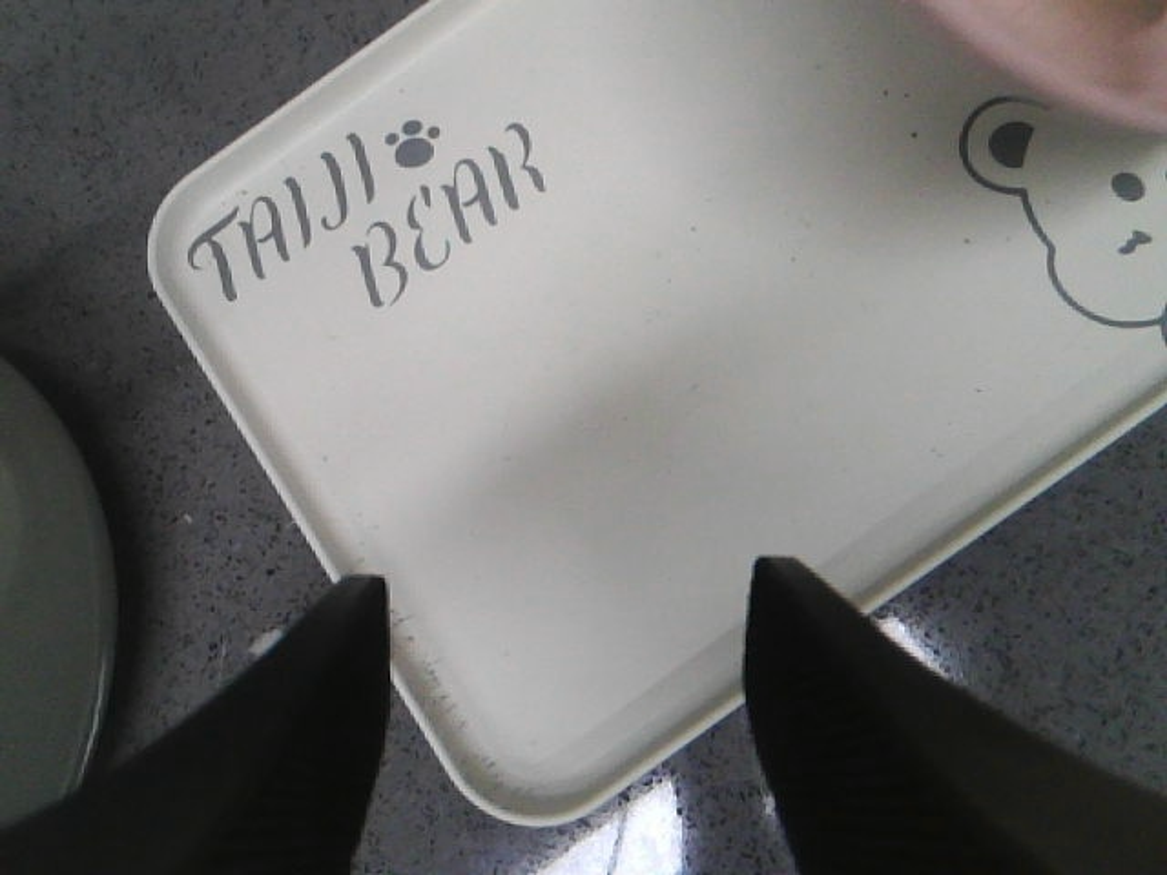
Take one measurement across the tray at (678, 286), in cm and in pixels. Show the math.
Real size ≈ 27.7 cm
Edge pixels: (314, 546), (981, 71)
Apparent size = √((981 − 314)² + (546 − 71)²) = 819 px
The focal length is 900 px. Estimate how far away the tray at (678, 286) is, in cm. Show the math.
Distance from the camera = focal length × real size ÷ apparent size = 900 × 27.7 ÷ 819 = 30.4 cm
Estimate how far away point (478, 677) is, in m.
0.295
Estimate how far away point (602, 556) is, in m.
0.295
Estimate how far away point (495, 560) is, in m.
0.301
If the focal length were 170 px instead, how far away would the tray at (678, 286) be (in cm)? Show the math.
Distance from the camera = focal length × real size ÷ apparent size = 170 × 27.7 ÷ 819 = 5.7 cm
